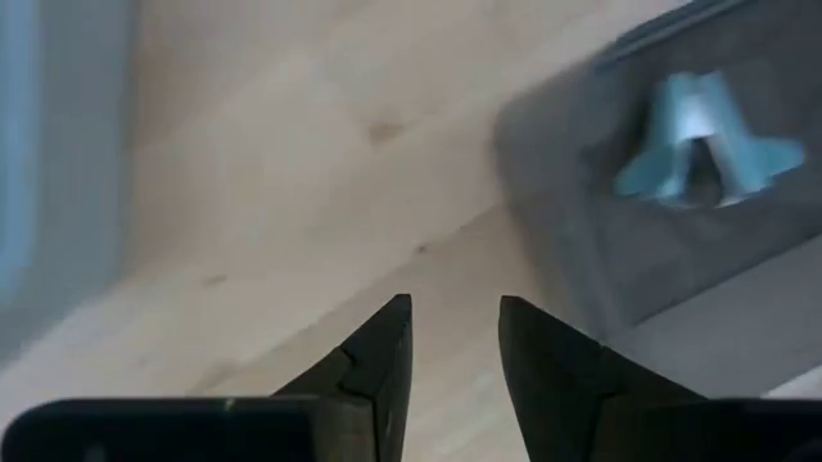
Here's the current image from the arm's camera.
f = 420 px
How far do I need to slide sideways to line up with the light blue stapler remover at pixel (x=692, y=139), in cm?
Right 11.1 centimetres.
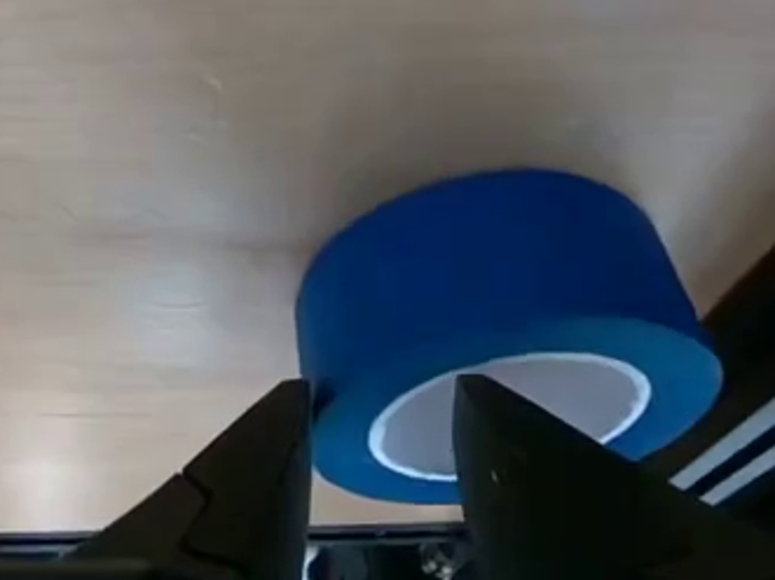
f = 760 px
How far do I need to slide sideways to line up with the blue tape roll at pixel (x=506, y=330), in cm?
Right 1.4 centimetres.
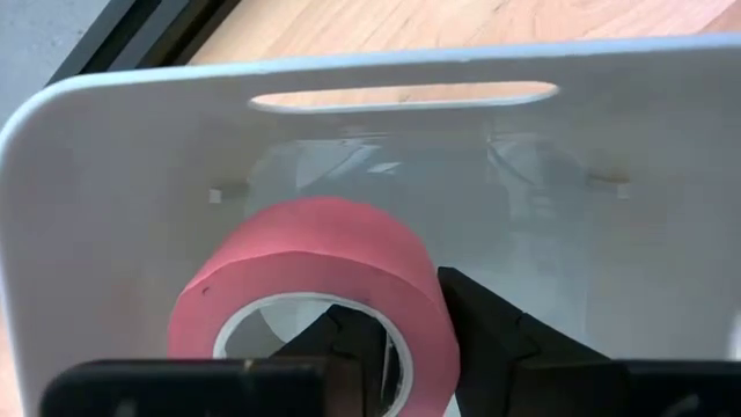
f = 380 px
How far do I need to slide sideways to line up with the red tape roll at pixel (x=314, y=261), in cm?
Left 2.1 centimetres.
